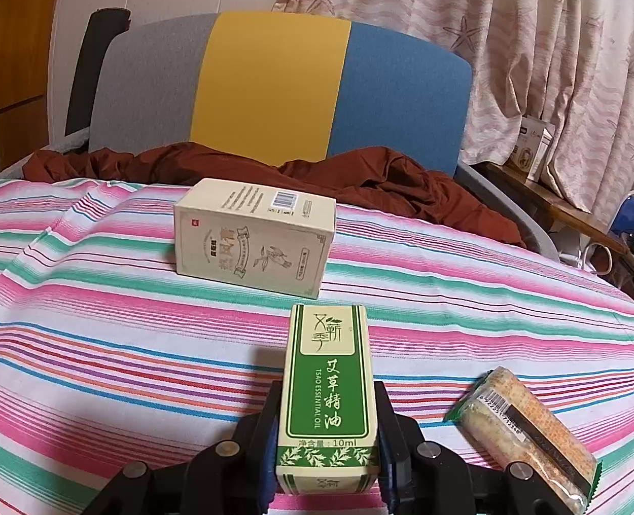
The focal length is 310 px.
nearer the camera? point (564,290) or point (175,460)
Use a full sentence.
In the comparison between point (564,290) and point (175,460), the closer to the camera is point (175,460).
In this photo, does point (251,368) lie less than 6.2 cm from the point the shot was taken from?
no
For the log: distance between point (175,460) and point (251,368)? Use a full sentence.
The 3D distance between point (175,460) and point (251,368) comes to 6.0 cm.
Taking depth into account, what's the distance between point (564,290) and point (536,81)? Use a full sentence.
As the crow flies, point (564,290) to point (536,81) is 93.6 cm.
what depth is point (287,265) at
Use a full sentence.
The distance from the camera to point (287,265) is 18.8 cm.
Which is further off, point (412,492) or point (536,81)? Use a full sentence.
Looking at point (412,492) and point (536,81), the one further back is point (536,81).
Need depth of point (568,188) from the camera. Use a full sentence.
Point (568,188) is at a depth of 86.4 cm.
